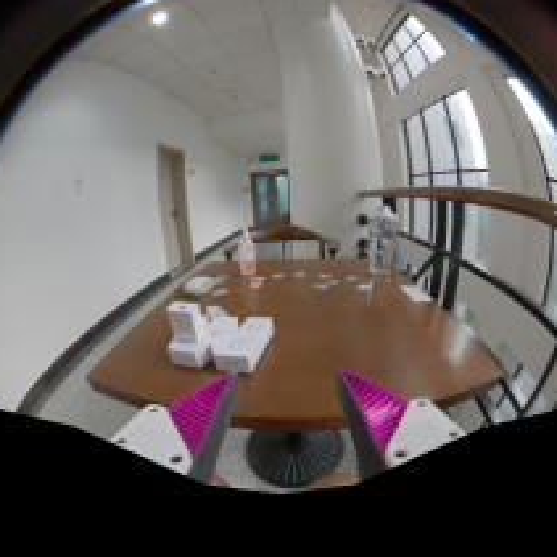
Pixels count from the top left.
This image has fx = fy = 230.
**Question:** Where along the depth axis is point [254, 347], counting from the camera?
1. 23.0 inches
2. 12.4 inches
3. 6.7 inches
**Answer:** 2. 12.4 inches

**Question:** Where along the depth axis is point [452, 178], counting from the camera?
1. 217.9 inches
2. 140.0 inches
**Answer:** 2. 140.0 inches

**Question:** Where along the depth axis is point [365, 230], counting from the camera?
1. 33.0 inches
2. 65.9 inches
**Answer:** 2. 65.9 inches

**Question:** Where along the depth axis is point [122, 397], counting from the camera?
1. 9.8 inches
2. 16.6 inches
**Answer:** 1. 9.8 inches

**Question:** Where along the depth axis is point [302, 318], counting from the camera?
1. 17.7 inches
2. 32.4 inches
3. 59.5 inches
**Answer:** 1. 17.7 inches

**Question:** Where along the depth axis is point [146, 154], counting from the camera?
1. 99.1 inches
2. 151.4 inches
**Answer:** 1. 99.1 inches

